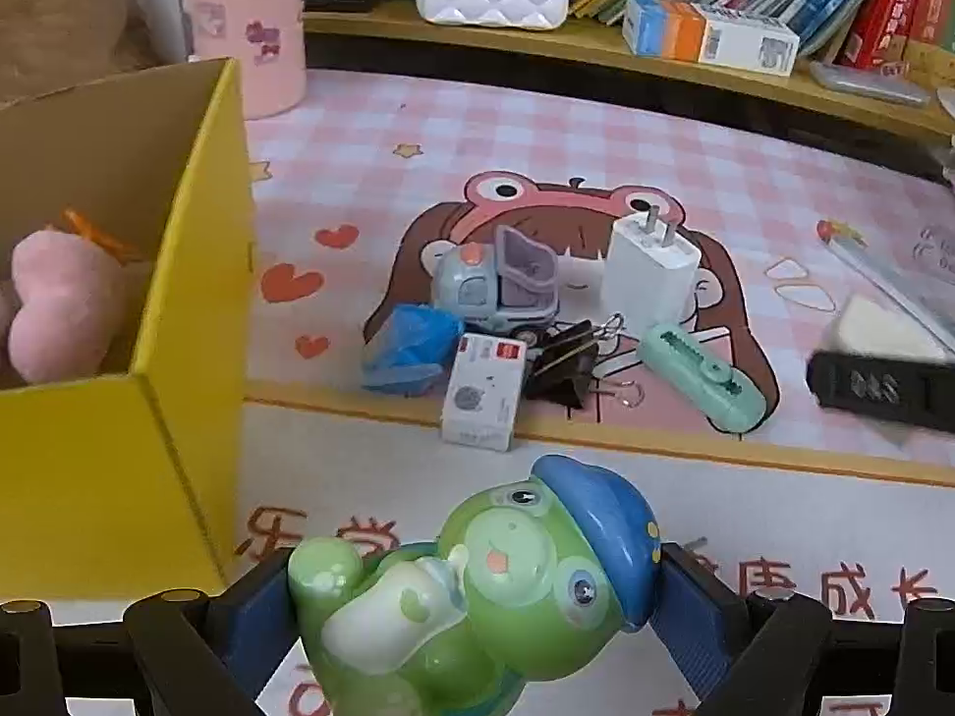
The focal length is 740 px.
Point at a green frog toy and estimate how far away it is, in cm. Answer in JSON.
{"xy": [427, 640], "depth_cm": 12.1}
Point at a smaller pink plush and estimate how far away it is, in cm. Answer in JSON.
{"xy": [67, 321], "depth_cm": 28.9}
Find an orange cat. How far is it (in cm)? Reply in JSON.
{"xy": [34, 11], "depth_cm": 44.9}
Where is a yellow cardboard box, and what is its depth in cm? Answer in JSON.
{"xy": [73, 490], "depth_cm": 19.3}
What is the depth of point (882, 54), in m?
0.569
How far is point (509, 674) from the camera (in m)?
0.125
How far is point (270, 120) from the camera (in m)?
0.511
